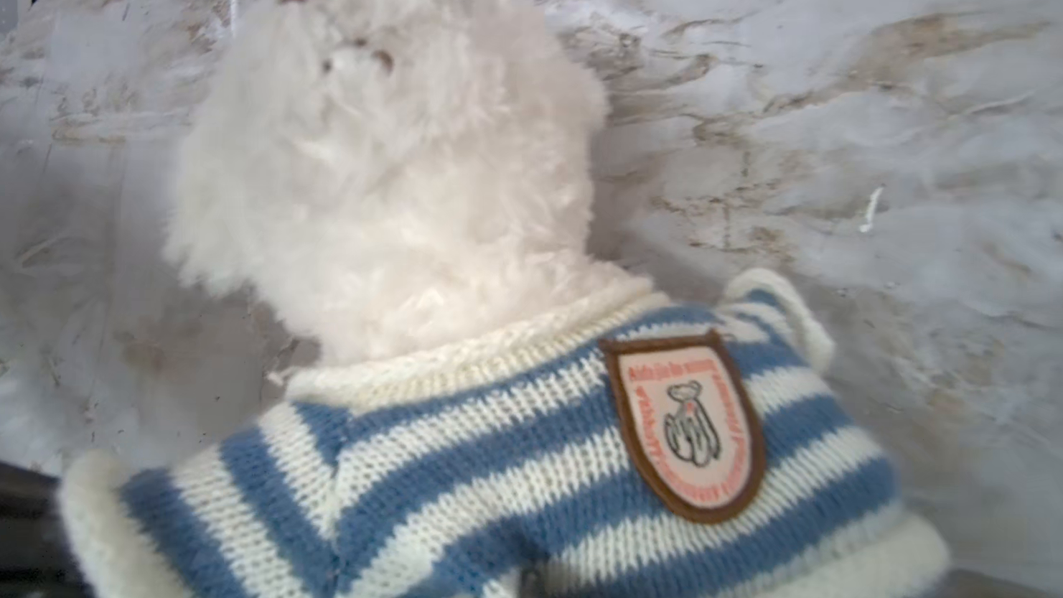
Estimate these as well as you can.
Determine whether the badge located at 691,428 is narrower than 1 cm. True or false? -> False.
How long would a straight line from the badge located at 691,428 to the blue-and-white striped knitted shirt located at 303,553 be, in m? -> 0.075 m.
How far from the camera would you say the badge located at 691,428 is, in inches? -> 3.5 in.
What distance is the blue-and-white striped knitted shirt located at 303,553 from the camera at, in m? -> 0.090 m.
